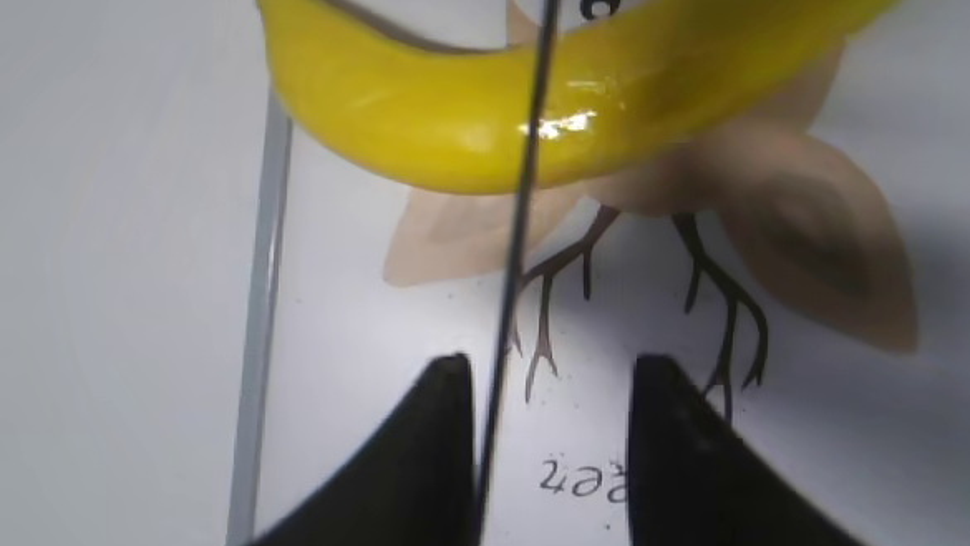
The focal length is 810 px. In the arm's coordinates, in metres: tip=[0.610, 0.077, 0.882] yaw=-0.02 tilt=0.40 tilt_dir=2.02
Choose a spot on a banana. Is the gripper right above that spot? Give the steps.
Banana: at (664, 58)
Spot straight below the gripper: (614, 323)
Offset right in the image: about 0.014 m
Offset up in the image: about 0.063 m
Image right, in the arm's axes = (cos(yaw), sin(yaw)) = (cos(-0.02), sin(-0.02)) = (1.000, -0.020)
Image up, in the arm's axes = (-sin(yaw), cos(yaw)) = (0.020, 1.000)
Move = offset right * image right + offset up * image up = 0.014 * (1.000, -0.020) + 0.063 * (0.020, 1.000) = (0.015, 0.063) m
Goal = tip + move = (0.610, 0.077) + (0.015, 0.063) = (0.625, 0.140) m
Length of the move = sqrt(0.015^2 + 0.063^2) = 0.065 m
Lined up (within 0.02 m)? 0.065 >= 0.02, so no
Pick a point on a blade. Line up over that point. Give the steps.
Blade: at (529, 160)
Spot straight below the gripper: (614, 323)
Offset right in the image: about -0.017 m
Offset up in the image: about 0.042 m
Image right, in the arm's axes = (cos(yaw), sin(yaw)) = (cos(-0.02), sin(-0.02)) = (1.000, -0.020)
Image up, in the arm's axes = (-sin(yaw), cos(yaw)) = (0.020, 1.000)
Move = offset right * image right + offset up * image up = -0.017 * (1.000, -0.020) + 0.042 * (0.020, 1.000) = (-0.016, 0.042) m
Goal = tip + move = (0.610, 0.077) + (-0.016, 0.042) = (0.594, 0.119) m
Length of the move = sqrt((-0.016)^2 + 0.042^2) = 0.045 m
Already lined up (within 0.02 m)? 0.045 >= 0.02, so no
